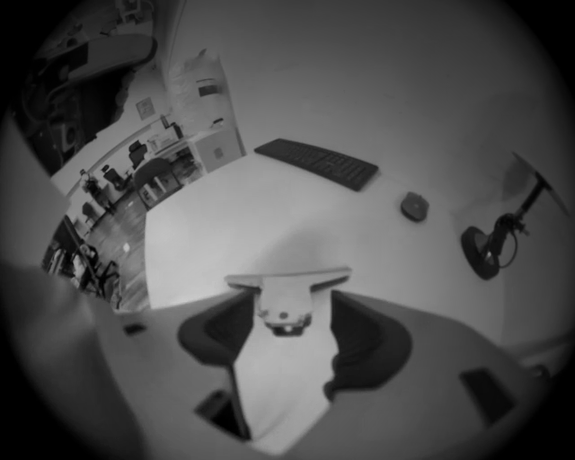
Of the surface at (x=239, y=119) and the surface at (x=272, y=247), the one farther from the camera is the surface at (x=239, y=119).
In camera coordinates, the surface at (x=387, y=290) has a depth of 15.5 cm.
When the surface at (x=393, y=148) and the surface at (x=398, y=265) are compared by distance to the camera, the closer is the surface at (x=398, y=265).
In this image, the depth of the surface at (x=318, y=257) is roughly 20.2 cm.
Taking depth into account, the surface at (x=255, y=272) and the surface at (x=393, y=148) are 42.4 cm apart.
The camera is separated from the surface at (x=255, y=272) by 19.2 cm.
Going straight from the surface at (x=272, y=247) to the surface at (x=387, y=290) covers 18.6 cm.
